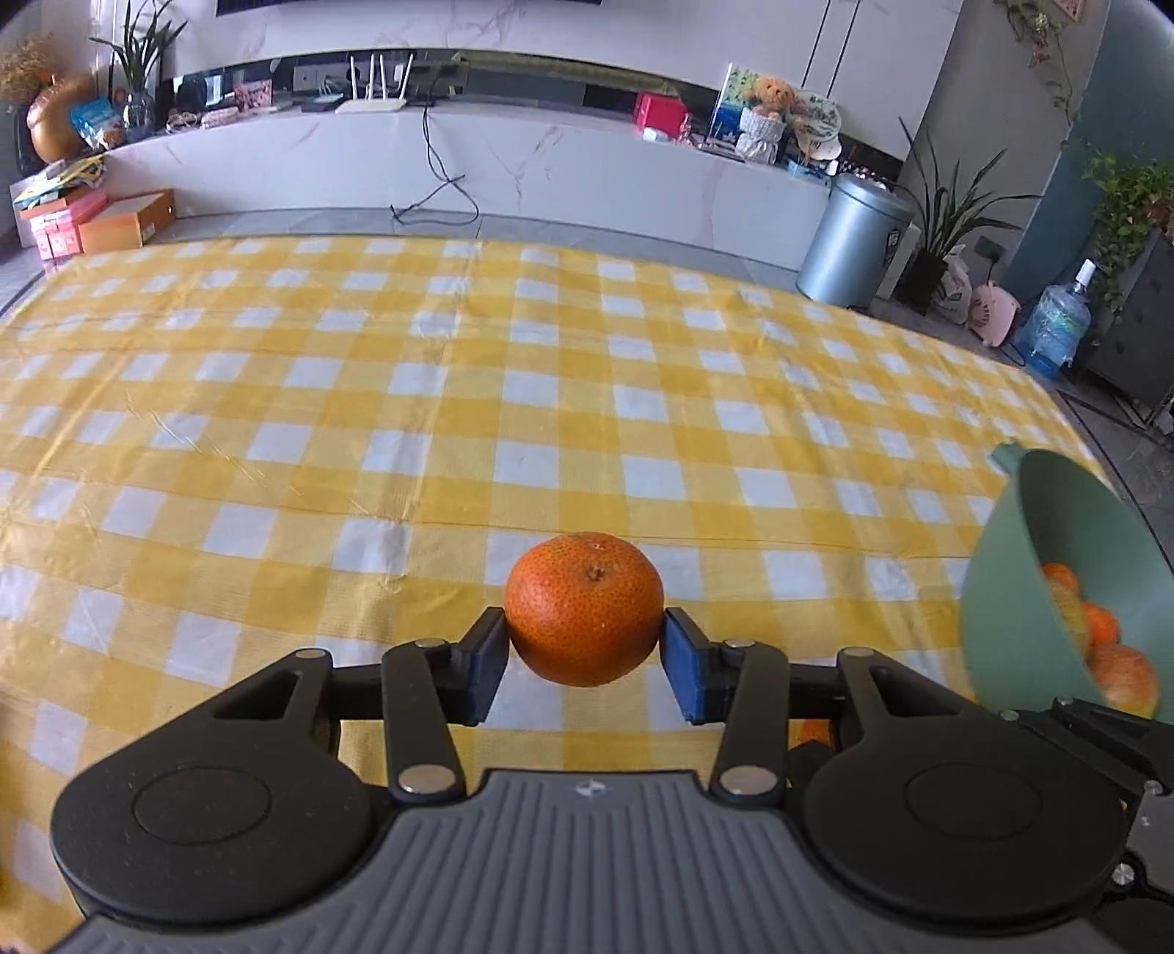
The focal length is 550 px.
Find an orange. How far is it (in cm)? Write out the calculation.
Location: (585, 597)
Opposite edges: (505, 609), (662, 609)
Size in the image = 662 - 505 = 157 px
Physical size ≈ 4.1 cm
Depth = focal length · physical size / size in the image = 550 · 4.1 / 157 = 14.4 cm
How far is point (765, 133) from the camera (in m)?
1.39
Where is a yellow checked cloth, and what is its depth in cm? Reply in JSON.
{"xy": [263, 448], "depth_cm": 23.5}
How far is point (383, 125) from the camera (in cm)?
121.0
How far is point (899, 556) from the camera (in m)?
0.27
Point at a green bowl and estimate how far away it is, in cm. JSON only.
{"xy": [1054, 511], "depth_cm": 25.2}
